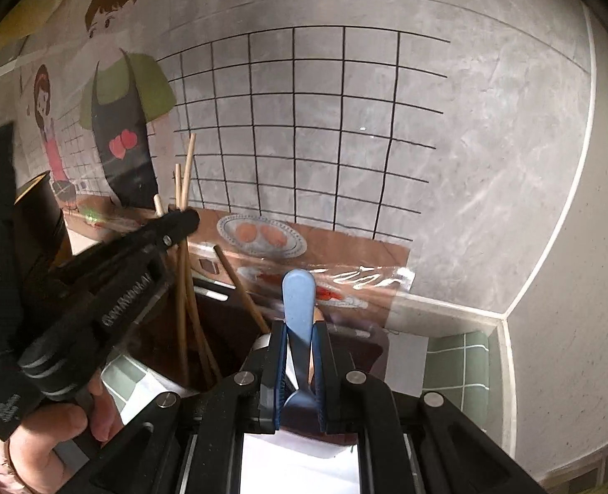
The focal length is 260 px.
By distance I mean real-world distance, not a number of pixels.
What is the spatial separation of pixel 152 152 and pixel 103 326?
10.99 inches

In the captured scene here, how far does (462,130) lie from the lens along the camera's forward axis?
6.09 inches

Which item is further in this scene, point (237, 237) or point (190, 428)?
point (237, 237)

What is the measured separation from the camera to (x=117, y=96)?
23.0cm

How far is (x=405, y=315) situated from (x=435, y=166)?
16.7 centimetres

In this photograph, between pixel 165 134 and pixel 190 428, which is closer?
pixel 190 428

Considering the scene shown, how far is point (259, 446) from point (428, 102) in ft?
1.067

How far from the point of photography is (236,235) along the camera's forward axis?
0.303 metres

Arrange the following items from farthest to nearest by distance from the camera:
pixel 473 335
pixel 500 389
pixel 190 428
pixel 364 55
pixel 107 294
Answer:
pixel 473 335, pixel 500 389, pixel 364 55, pixel 107 294, pixel 190 428

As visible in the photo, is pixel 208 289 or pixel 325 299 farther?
pixel 325 299

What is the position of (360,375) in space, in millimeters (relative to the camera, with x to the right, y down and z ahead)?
(19, 42, 76)

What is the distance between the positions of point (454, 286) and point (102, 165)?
54.1 centimetres

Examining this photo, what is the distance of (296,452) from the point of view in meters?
0.179

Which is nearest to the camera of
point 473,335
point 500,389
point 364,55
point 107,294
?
point 107,294

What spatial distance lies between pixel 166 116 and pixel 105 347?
0.860 feet

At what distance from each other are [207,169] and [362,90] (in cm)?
18.1

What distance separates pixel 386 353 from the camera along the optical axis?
0.160 meters

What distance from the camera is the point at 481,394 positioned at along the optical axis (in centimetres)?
18.1

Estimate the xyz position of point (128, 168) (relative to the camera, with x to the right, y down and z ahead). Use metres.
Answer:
(-0.259, -0.122, 0.301)

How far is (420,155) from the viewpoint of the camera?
181 millimetres

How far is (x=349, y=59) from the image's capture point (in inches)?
6.06

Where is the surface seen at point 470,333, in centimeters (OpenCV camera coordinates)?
(19.6, 9.8, 24.0)

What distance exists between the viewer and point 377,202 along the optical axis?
0.219 metres
